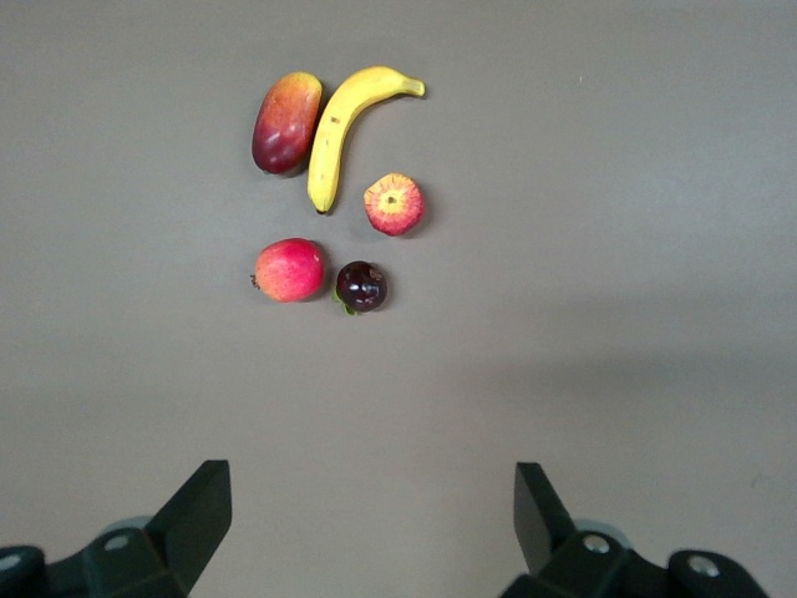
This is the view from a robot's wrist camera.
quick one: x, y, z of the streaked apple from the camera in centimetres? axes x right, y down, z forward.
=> (-0.8, -10.8, 53.0)
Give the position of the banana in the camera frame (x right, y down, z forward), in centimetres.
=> (-7.2, -20.5, 55.0)
